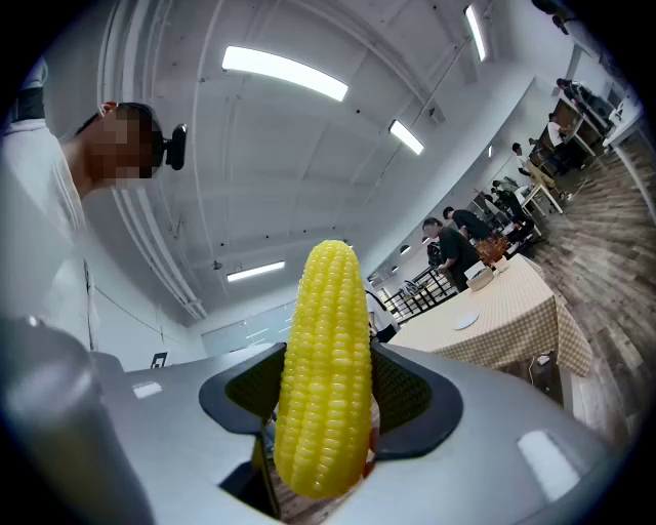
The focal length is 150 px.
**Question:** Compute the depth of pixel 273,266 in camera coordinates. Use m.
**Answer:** 3.05 m.

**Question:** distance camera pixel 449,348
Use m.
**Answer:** 0.56 m.

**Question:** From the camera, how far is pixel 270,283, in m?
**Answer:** 3.98 m.

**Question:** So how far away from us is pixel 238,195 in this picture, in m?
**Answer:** 2.33 m.

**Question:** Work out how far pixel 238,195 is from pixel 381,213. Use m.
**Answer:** 3.99 m.

